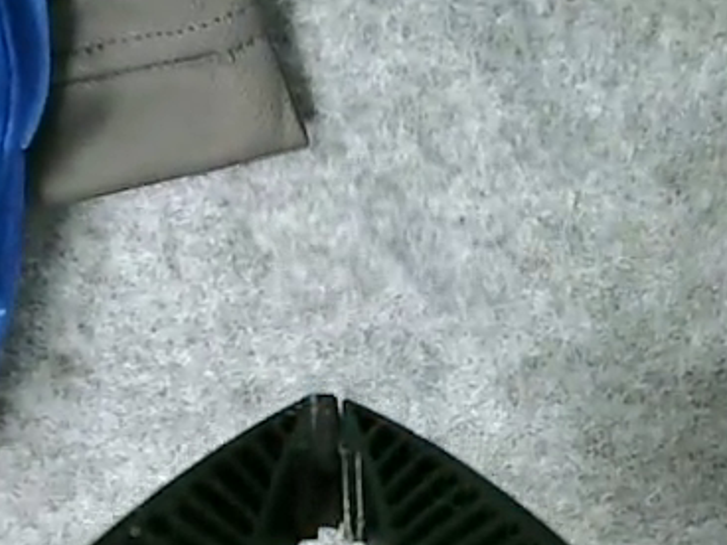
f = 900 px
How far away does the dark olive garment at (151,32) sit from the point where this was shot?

~17.1 centimetres

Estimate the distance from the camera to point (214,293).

~21.1 centimetres

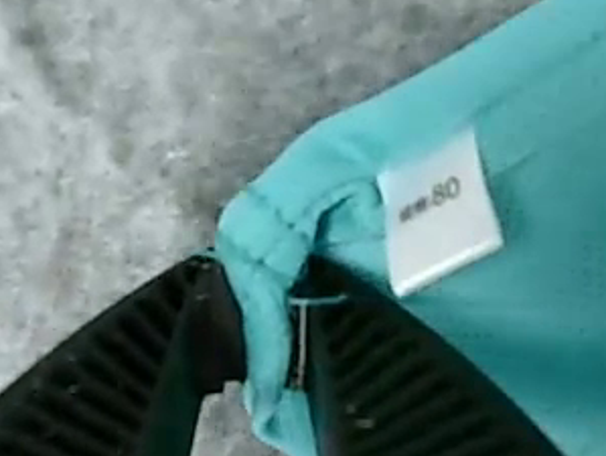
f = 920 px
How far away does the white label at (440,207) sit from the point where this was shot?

~11.2 centimetres

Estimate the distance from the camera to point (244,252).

~11.5 centimetres

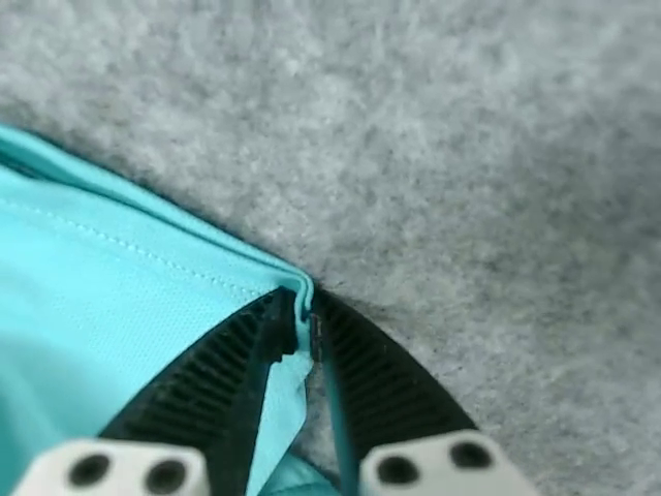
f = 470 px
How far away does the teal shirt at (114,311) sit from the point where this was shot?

~12.7 centimetres

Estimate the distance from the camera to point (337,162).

~9.9 centimetres

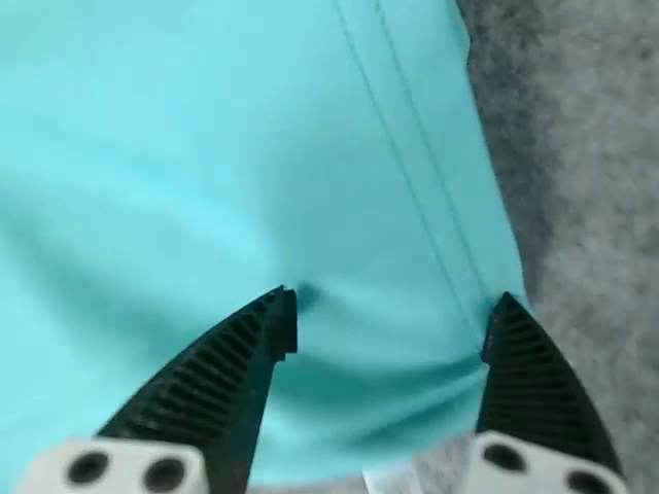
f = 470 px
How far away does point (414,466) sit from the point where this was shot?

~15.4 centimetres

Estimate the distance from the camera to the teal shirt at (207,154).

~12.9 centimetres

